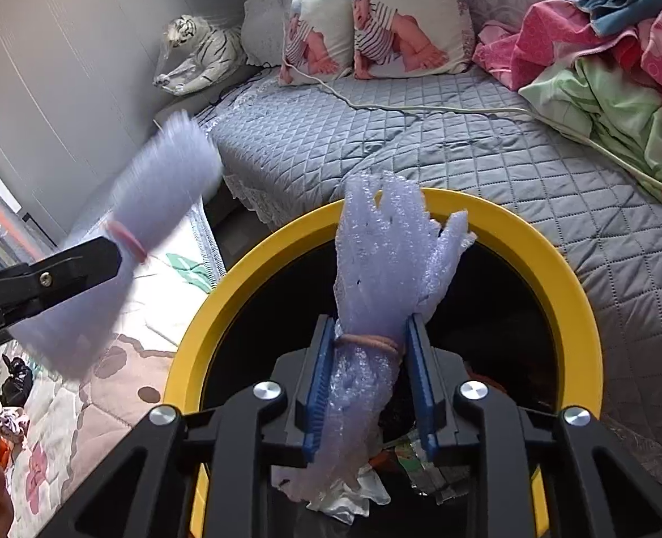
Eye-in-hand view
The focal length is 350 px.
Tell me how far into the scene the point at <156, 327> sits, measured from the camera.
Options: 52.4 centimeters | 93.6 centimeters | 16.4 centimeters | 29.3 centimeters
29.3 centimeters

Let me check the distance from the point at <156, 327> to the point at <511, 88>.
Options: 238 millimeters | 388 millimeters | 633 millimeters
633 millimeters

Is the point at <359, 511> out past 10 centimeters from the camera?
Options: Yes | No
Yes

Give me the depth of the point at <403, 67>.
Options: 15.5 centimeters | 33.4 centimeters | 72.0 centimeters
72.0 centimeters

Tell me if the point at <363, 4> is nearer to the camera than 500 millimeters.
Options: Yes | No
No

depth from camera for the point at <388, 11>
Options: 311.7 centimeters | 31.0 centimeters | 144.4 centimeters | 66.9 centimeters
66.9 centimeters

